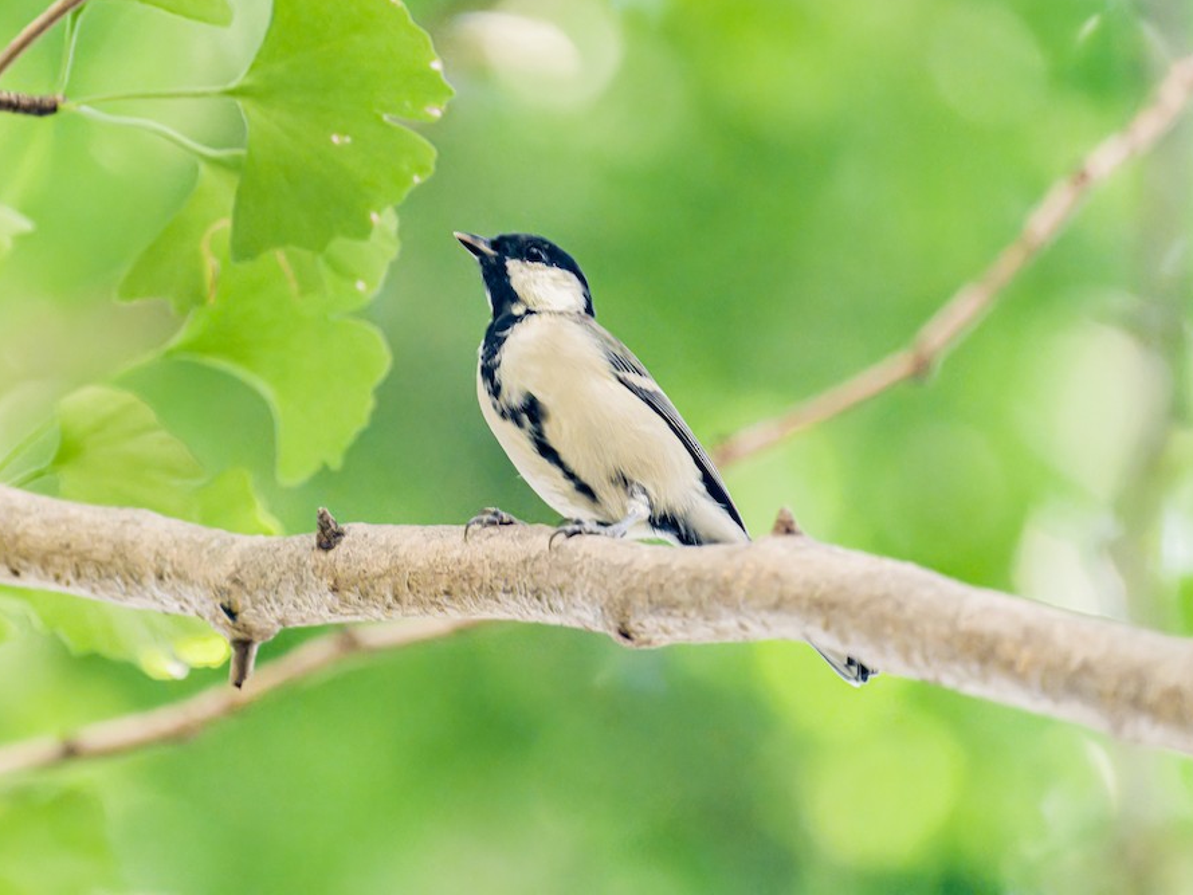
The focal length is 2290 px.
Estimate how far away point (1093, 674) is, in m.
0.361
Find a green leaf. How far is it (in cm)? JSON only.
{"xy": [333, 105], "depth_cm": 47.8}
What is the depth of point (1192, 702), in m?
0.351
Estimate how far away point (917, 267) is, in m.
0.831
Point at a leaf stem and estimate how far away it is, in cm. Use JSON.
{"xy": [163, 134], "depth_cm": 48.2}
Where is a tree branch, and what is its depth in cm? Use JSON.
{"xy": [177, 711], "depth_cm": 63.8}
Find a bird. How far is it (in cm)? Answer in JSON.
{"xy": [592, 416], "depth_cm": 53.1}
